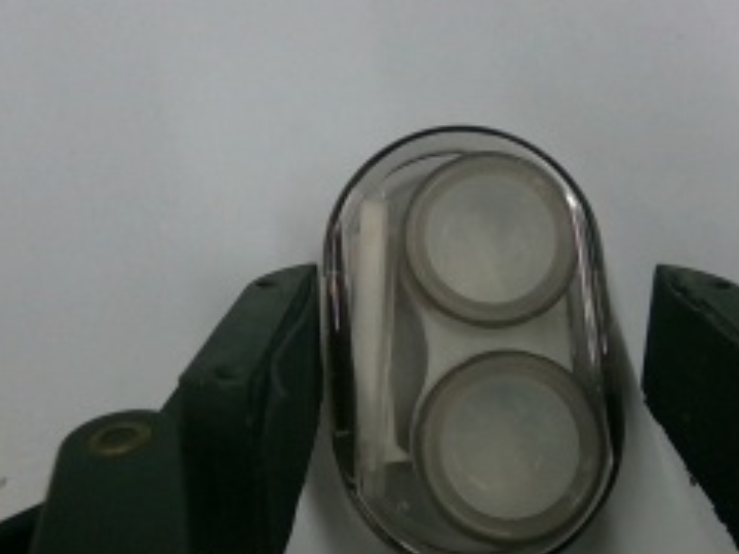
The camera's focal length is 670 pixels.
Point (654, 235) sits 4.5 in from the camera.
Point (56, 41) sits 5.0 in from the camera.
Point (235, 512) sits 2.7 in from the camera.
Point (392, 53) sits 4.8 in from the camera.
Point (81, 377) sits 4.6 in from the camera.
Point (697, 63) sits 4.7 in from the camera.
